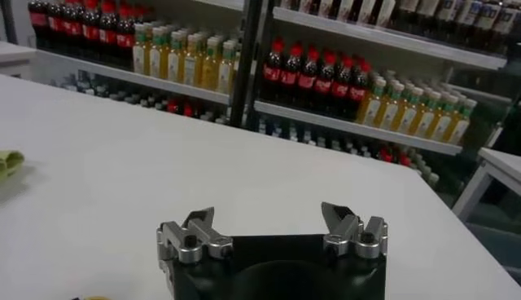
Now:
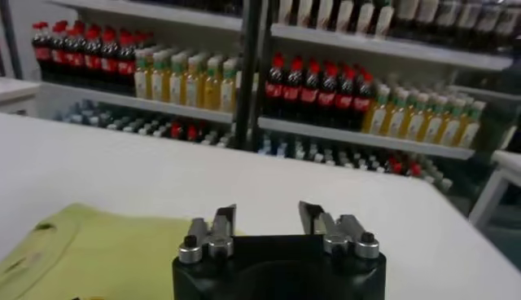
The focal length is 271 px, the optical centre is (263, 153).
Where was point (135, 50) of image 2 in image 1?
[134, 24]
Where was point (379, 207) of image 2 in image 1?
[364, 189]
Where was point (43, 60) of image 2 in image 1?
[39, 27]
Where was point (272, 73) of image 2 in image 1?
[271, 57]
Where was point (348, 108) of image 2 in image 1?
[343, 96]
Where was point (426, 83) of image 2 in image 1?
[422, 78]
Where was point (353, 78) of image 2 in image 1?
[351, 68]
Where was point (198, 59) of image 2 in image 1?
[198, 37]
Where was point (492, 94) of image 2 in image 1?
[483, 94]
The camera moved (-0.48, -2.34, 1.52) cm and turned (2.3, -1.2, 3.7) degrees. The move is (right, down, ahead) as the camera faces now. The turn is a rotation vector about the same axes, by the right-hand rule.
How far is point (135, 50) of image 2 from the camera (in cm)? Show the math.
In image 1: (134, 24)
Lens distortion: small
With the camera's turn undone = (134, 24) rotated by (-2.3, 1.2, -3.7) degrees = (136, 46)
Shift in y = 46 − 50 = -4 px, too small to triangulate
Depth by eye ≈ 109.1 cm
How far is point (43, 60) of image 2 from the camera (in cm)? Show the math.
In image 1: (39, 27)
Lens distortion: small
With the camera's turn undone = (39, 27) rotated by (-2.3, 1.2, -3.7) degrees = (45, 56)
Shift in y = 56 − 60 = -4 px, too small to triangulate
Depth by eye ≈ 112.1 cm
